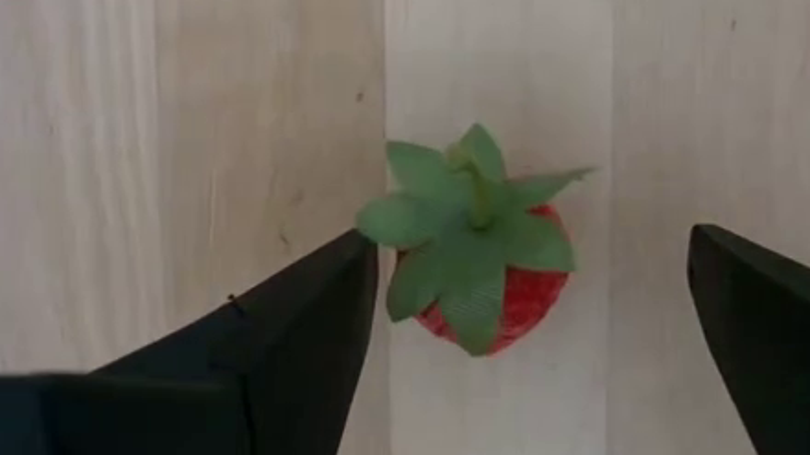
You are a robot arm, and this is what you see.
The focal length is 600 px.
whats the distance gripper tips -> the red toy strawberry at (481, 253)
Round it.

I estimate 1 centimetre.

